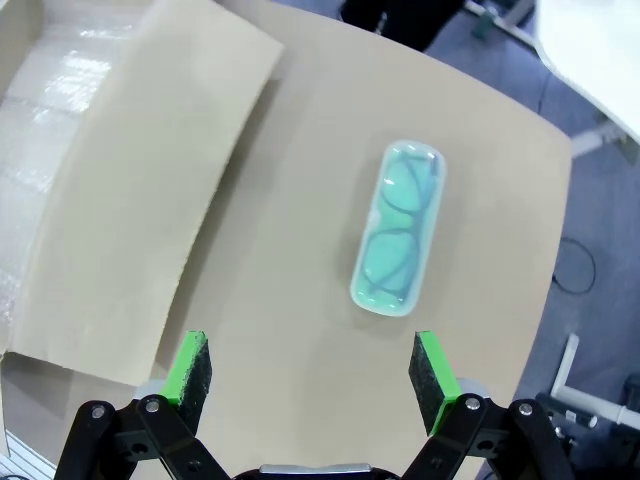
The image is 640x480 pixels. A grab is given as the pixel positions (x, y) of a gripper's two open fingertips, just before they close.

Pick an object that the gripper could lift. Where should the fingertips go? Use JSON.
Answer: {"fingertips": [[355, 214], [435, 238]]}

